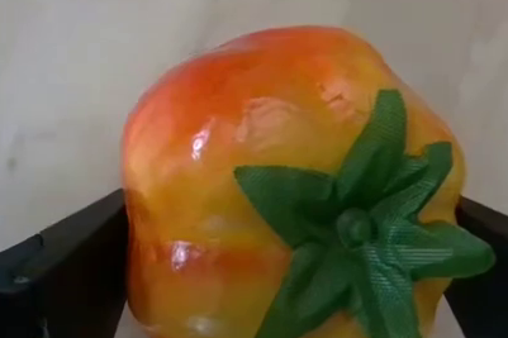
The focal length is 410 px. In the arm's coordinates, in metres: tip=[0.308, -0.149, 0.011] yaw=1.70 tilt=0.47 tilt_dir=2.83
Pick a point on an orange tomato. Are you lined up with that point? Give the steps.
Orange tomato: at (264, 104)
Where the gripper would land: (271, 204)
Offset right in the image ~ -0.012 m
Offset up in the image ~ 0.021 m
Image right, in the arm's axes = (cos(yaw), sin(yaw)) = (cos(1.70), sin(1.70)) = (-0.129, 0.992)
Image up, in the arm's axes = (-sin(yaw), cos(yaw)) = (-0.992, -0.129)
Move = offset right * image right + offset up * image up = -0.012 * (-0.129, 0.992) + 0.021 * (-0.992, -0.129) = (-0.019, -0.015) m
New position = tip + move = (0.308, -0.149) + (-0.019, -0.015) = (0.289, -0.164) m
Distance to move = sqrt((-0.019)**2 + (-0.015)**2) = 0.024 m
Lined up (within 0.02 m)? 0.024 >= 0.02, so no
